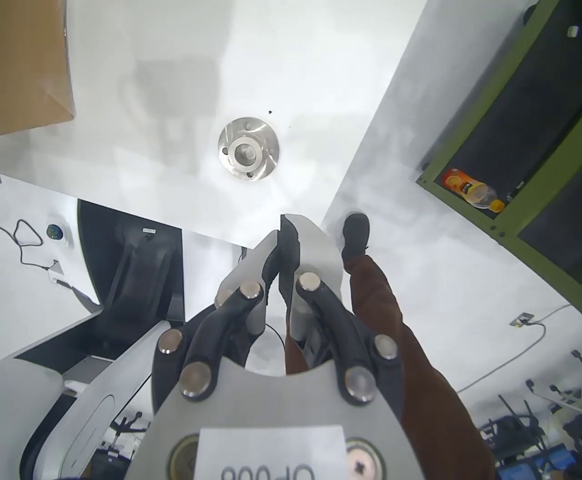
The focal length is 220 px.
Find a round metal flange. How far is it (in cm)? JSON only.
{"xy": [247, 142], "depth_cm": 19.9}
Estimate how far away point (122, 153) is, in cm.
21.4
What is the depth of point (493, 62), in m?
0.599
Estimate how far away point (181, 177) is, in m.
0.223
